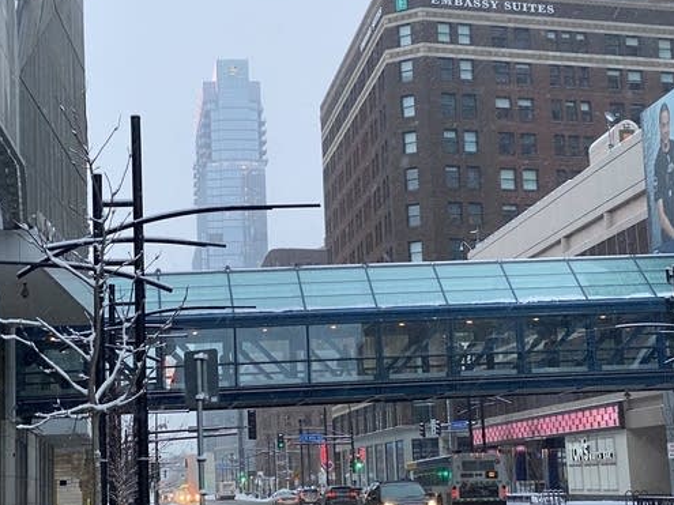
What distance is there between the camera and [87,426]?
57099mm

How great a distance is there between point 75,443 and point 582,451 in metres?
27.5

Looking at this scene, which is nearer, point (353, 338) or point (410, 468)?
point (353, 338)

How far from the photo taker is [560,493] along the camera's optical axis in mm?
68721

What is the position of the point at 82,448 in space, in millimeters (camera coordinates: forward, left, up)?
(73723, 14453, -11130)

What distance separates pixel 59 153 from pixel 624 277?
2528 cm

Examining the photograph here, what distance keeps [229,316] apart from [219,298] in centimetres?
112

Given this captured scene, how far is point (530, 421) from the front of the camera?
7833 cm

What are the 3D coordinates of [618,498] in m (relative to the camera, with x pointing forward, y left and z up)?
(63.31, -13.74, -12.01)

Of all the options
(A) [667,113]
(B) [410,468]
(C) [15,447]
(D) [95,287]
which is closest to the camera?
(D) [95,287]

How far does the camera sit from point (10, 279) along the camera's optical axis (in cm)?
3285

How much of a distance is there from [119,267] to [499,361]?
36561mm

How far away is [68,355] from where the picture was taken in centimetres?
5007

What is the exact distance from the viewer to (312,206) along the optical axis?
15.7 m

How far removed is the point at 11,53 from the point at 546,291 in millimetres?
27502

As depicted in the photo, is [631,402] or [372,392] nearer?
[372,392]

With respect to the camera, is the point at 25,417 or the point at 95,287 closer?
the point at 95,287

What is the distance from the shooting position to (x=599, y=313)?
51578mm

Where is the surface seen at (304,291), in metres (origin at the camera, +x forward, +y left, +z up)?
(51.20, 1.29, -1.56)

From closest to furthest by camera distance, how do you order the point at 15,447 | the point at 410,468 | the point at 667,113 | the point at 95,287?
1. the point at 95,287
2. the point at 15,447
3. the point at 667,113
4. the point at 410,468

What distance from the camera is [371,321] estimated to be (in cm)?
5027

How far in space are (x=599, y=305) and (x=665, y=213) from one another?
7.44 m

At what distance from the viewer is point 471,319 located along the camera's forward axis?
2009 inches
